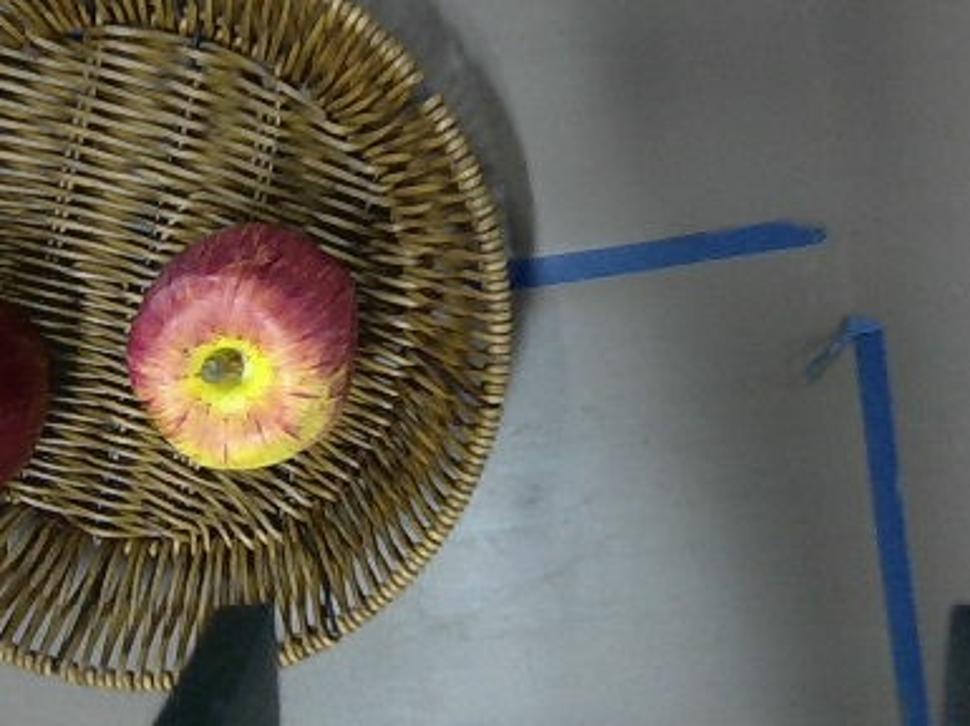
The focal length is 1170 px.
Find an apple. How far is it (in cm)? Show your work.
Location: (240, 351)
Opposite edges: (243, 225), (243, 467)
Apparent span = 467 − 225 = 242 px
Physical span ≈ 6.8 cm
Distance = focal length × physical span / apparent span = 1170 × 6.8 / 242 = 32.9 cm
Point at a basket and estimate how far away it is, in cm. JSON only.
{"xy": [44, 97], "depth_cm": 36.6}
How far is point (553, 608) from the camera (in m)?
0.402
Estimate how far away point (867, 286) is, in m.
0.372
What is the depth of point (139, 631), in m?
0.385
